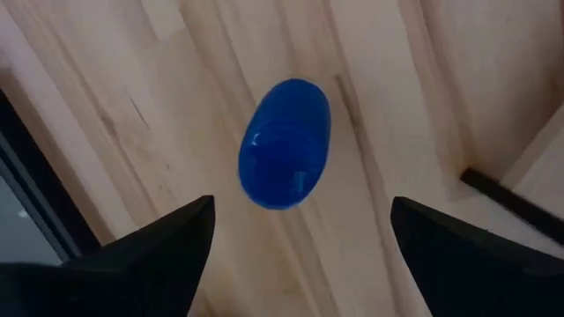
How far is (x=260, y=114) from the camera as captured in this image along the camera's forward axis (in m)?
0.131

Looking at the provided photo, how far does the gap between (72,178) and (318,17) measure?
9.18 inches

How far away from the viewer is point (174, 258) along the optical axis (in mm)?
72

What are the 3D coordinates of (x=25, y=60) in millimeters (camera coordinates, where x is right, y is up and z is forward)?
(-192, 75, 210)

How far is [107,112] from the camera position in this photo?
218mm

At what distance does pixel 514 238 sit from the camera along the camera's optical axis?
0.230m

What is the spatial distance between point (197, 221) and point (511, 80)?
0.226m

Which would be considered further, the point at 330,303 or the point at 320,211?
the point at 330,303

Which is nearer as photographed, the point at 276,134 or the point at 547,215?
the point at 276,134

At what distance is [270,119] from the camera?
125 millimetres

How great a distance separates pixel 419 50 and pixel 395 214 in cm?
13.7

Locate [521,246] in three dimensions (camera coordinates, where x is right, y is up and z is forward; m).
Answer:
(0.057, -0.020, 0.067)

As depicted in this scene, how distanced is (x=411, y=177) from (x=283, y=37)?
0.464 ft

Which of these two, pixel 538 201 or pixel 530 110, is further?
pixel 530 110

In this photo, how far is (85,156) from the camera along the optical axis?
0.754ft

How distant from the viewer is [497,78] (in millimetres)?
195

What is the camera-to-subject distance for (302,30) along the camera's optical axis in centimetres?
19.3

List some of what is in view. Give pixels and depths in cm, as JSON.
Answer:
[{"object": "paler board", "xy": [542, 163], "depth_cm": 16.6}, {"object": "wooden tabletop", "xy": [397, 97], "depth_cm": 20.3}]
